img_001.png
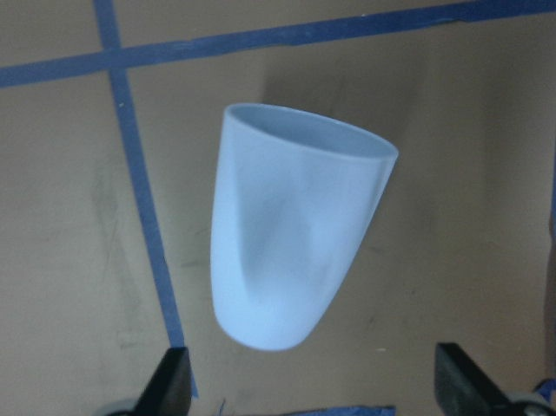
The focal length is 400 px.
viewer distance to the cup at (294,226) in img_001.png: 18.3 centimeters
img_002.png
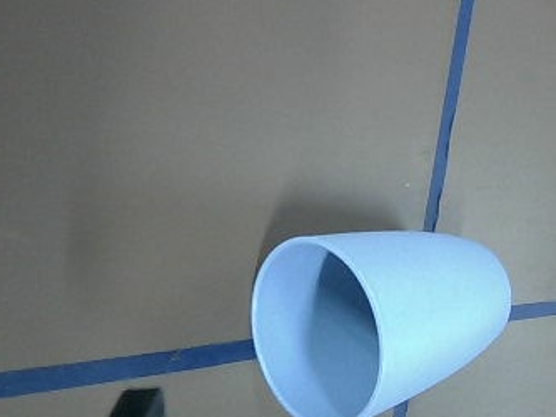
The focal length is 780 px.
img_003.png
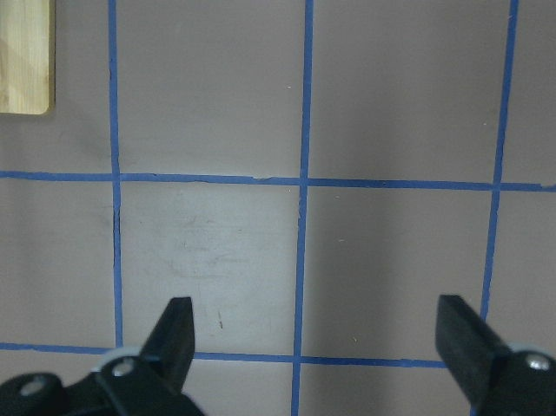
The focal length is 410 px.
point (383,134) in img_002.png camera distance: 37.2 centimeters
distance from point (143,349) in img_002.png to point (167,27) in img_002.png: 12.8 centimeters
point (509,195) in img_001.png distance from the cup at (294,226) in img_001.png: 13.6 centimeters
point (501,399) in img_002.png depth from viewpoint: 47.2 centimeters
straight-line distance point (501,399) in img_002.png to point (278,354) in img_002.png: 19.8 centimeters
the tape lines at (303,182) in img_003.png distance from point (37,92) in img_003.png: 35.0 centimeters
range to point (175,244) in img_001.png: 23.9 centimeters
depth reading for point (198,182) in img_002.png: 32.0 centimeters
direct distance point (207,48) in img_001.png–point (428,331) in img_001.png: 21.5 centimeters
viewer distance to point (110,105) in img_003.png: 51.0 centimeters
